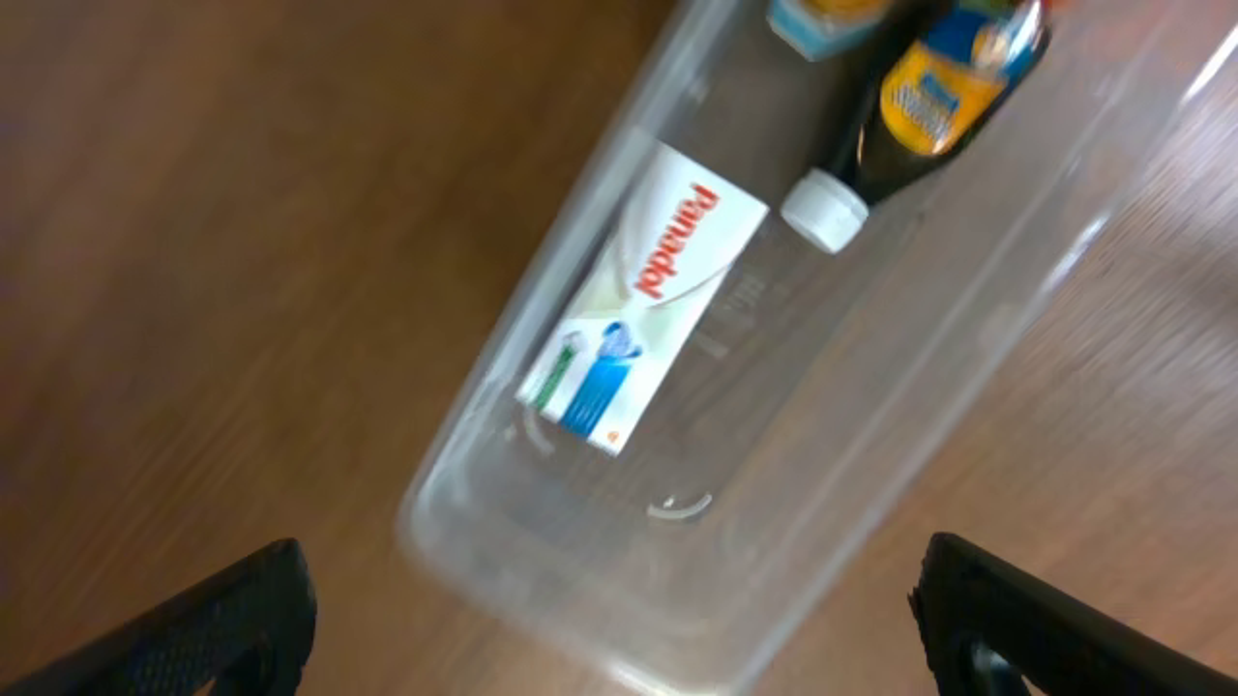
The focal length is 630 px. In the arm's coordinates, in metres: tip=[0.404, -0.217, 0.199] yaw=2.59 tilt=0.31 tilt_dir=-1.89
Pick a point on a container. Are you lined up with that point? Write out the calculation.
Container: at (660, 553)
Spot straight below the gripper: (649, 370)
Gap right in the picture ≈ 0.005 m
Gap up in the picture ≈ -0.100 m
Picture right, in the arm's axes = (cos(yaw), sin(yaw)) = (cos(2.59), sin(2.59)) = (-0.852, 0.524)
Picture up, in the arm's axes = (-sin(yaw), cos(yaw)) = (-0.524, -0.852)
Move = gap right × picture right + gap up × picture up = 0.005 × (-0.852, 0.524) + (-0.100) × (-0.524, -0.852) = (0.048, 0.088) m
Target = tip + move = (0.404, -0.217) + (0.048, 0.088) = (0.452, -0.129) m
Length of the move = √(0.048² + 0.088²) = 0.100 m
Lined up (within 0.02 m)? 0.100 ≥ 0.02, so no
